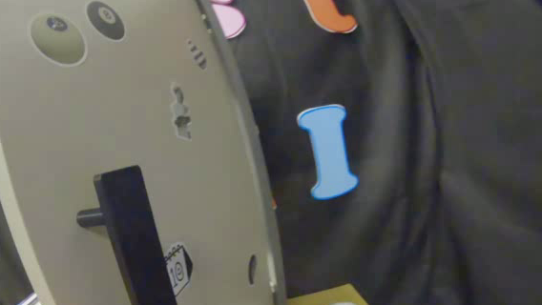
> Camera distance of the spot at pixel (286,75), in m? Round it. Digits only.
0.85
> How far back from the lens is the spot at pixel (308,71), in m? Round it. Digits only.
0.86
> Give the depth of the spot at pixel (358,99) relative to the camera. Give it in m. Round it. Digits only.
0.91
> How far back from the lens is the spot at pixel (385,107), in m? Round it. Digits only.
0.93
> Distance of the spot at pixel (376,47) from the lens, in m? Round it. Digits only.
0.90
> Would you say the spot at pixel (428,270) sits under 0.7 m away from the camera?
no
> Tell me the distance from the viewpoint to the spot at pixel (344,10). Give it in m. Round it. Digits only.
0.87
